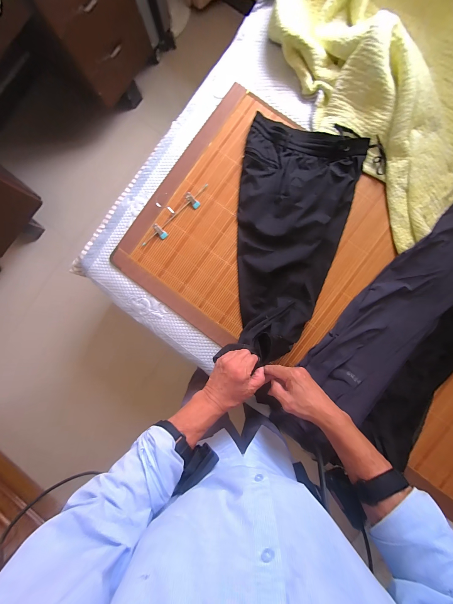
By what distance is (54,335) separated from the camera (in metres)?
1.442

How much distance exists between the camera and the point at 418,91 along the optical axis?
2.133 ft

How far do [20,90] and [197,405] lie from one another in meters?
1.803

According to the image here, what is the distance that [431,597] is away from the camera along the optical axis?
0.241 meters

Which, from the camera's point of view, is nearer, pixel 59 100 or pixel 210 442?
pixel 210 442

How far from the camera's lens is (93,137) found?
4.223 ft

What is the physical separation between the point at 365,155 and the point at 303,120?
0.236 meters

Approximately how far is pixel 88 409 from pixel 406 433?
5.656 feet

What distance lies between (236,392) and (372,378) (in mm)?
520

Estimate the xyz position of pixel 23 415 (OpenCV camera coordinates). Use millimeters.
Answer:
(-1228, 689, 1397)

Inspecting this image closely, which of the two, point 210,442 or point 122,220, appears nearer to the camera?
point 210,442

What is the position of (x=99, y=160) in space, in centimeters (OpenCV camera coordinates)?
(-72.0, -80.0, 130.8)

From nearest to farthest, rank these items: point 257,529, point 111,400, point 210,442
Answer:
point 257,529
point 210,442
point 111,400

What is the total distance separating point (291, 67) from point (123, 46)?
816 millimetres

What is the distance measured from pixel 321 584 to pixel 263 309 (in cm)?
59.6

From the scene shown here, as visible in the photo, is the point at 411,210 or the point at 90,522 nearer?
the point at 90,522

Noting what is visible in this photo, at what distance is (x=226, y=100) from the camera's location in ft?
2.578

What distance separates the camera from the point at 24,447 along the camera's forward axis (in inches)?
55.18

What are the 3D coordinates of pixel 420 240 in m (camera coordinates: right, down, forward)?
(0.592, -0.187, 0.707)

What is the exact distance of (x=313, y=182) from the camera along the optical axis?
72.4cm

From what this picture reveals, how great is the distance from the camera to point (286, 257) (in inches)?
28.93

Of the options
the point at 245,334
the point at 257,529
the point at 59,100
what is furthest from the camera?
the point at 59,100

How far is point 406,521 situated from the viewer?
0.925 feet
